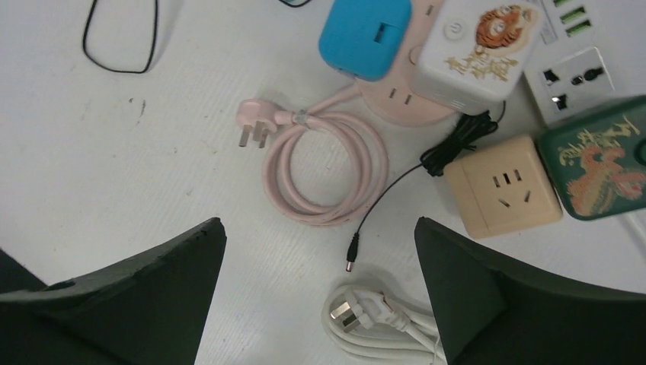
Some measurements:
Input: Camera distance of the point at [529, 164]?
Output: 20.0 centimetres
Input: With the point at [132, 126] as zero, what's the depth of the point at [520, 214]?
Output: -12.5 centimetres
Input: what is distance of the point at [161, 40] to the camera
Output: 31.9 centimetres
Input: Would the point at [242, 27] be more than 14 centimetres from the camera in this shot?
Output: yes
